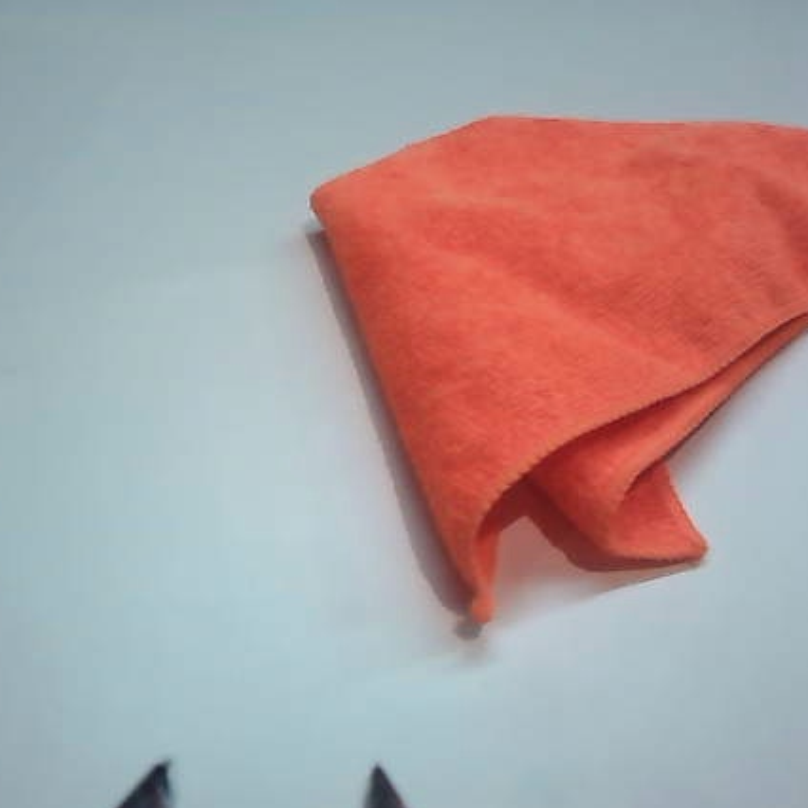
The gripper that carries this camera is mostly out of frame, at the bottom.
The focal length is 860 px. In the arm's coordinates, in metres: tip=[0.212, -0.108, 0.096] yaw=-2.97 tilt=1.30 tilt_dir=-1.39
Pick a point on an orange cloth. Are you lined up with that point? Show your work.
Orange cloth: at (619, 323)
Spot straight below the gripper: below the picture
Error right in the picture ≈ 0.082 m
Error up in the picture ≈ 0.163 m
Picture right, in the arm's axes = (cos(yaw), sin(yaw)) = (cos(-2.97), sin(-2.97)) = (-0.985, -0.171)
Picture up, in the arm's axes = (-sin(yaw), cos(yaw)) = (0.171, -0.985)
Move = error right · picture right + error up · picture up = 0.082 · (-0.985, -0.171) + 0.163 · (0.171, -0.985) = (-0.053, -0.175) m
Goal = tip + move = (0.212, -0.108) + (-0.053, -0.175) = (0.159, -0.283) m
Length of the move = √((-0.053)² + (-0.175)²) = 0.183 m
Lined up (within 0.02 m)? 0.183 ≥ 0.02, so no
